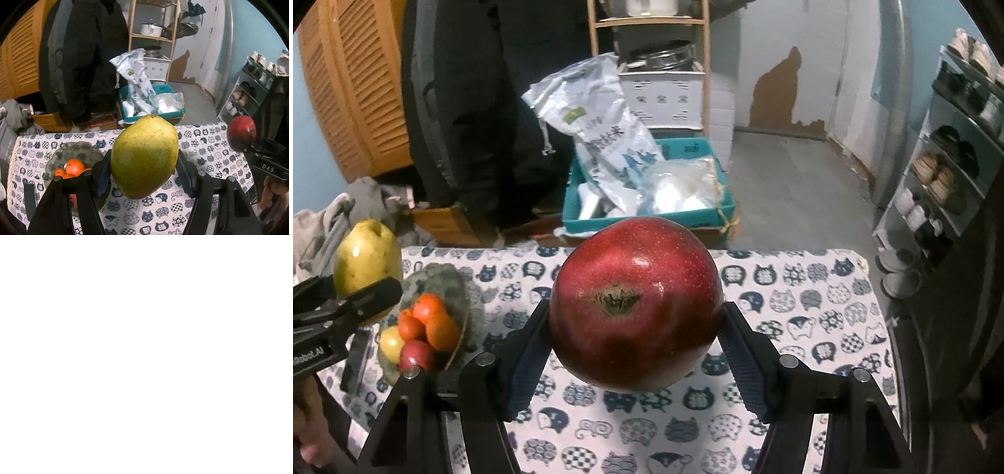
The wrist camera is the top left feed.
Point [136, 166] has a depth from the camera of 7.6 cm.
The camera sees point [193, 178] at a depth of 6.6 cm.
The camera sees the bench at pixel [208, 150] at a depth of 42.7 cm.
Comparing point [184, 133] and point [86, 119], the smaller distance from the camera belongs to point [184, 133].
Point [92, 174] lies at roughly 7.0 cm from the camera.
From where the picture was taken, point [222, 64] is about 120.9 cm away.
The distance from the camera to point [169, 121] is 62.3 cm.
